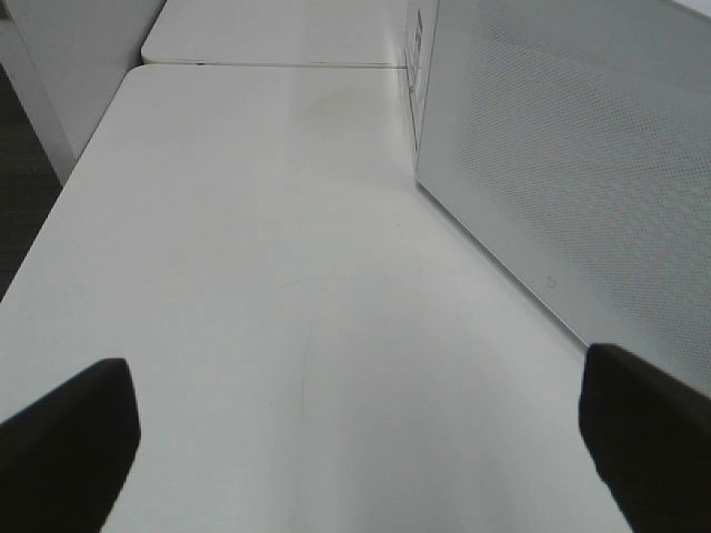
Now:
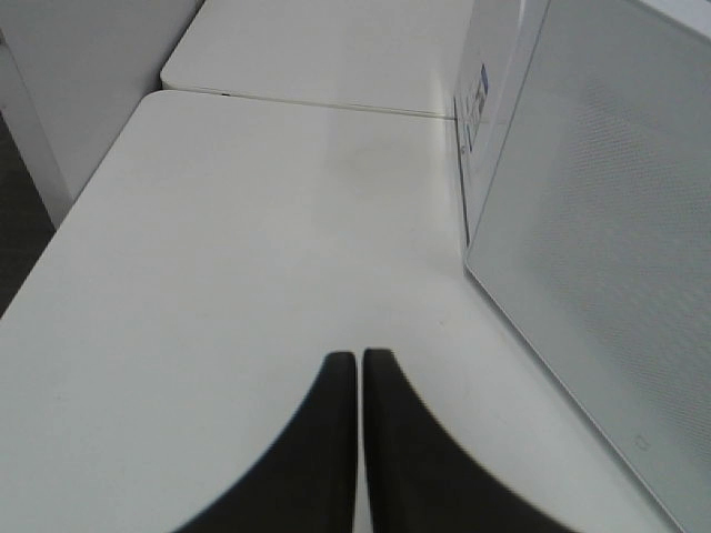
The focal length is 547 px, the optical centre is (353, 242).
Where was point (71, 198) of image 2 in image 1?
[75, 156]
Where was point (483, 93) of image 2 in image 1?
[420, 33]
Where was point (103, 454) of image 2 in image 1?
[127, 338]
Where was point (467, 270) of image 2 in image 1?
[417, 183]
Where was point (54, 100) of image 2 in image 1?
[54, 69]
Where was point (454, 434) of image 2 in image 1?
[410, 302]
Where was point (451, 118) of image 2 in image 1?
[402, 67]
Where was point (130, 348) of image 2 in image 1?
[140, 263]
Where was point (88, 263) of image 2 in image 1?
[96, 205]
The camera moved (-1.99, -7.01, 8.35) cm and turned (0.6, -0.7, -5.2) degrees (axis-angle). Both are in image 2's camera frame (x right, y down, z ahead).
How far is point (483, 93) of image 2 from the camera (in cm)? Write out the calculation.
Same point in image 1: (420, 33)
Lens distortion: small
With the camera's turn undone = (420, 33) rotated by (-0.6, 0.7, 5.2) degrees = (445, 46)
Disparity in y = 46 − 93 = -47 px
Pixels from centre = 46 − 242 = -196 px
Depth = (focal length × move down − pixels from centre × move ahead) / disparity = (547 × (-7.01) − (-196) × 8.35) / (-47) = (-3834.47 − (-1636.6)) / (-47) = -2197.87 / (-47) = 46.8 cm
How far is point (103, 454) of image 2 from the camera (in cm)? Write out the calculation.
Same point in image 1: (127, 338)
Lens distortion: small
With the camera's turn undone = (127, 338) rotated by (-0.6, 0.7, 5.2) degrees = (126, 323)
Disparity in y = 323 − 454 = -131 px
Pixels from centre = 323 − 242 = 81 px
Depth = (focal length × move down − pixels from centre × move ahead) / disparity = (547 × (-7.01) − 81 × 8.35) / (-131) = (-3834.47 − 676.35) / (-131) = -4510.82 / (-131) = 34.4 cm
